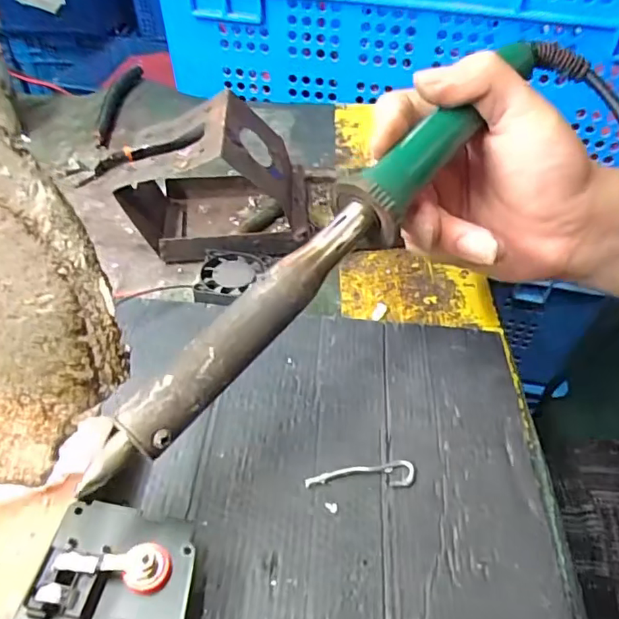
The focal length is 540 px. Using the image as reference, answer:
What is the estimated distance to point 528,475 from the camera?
238 mm

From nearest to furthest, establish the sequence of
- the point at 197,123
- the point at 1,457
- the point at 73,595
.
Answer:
the point at 73,595, the point at 1,457, the point at 197,123

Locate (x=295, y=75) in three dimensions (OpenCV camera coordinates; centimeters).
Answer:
(-1.6, -25.0, 57.7)

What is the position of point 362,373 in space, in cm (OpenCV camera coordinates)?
(2.7, 3.3, 27.5)

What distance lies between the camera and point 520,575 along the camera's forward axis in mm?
207

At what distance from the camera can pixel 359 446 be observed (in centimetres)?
24.6

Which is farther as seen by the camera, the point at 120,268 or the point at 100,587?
the point at 120,268

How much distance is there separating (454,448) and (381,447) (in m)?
0.033

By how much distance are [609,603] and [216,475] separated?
24.2cm

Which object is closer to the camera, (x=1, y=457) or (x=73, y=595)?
(x=73, y=595)

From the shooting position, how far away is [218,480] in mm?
232

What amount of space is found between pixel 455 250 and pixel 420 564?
131mm

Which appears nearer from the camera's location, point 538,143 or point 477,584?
point 477,584

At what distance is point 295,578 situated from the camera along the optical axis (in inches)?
8.09

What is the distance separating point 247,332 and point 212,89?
0.504m

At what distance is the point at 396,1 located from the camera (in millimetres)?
500

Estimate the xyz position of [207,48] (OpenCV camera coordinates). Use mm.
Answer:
(-109, -280, 576)

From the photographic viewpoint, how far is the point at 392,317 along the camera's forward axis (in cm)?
30.9

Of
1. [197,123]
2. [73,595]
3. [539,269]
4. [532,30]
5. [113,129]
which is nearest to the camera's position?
[73,595]

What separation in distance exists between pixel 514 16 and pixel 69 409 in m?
0.493

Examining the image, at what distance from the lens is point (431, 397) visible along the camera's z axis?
10.43 inches

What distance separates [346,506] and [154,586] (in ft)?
0.270

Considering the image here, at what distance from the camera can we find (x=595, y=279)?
10.85 inches
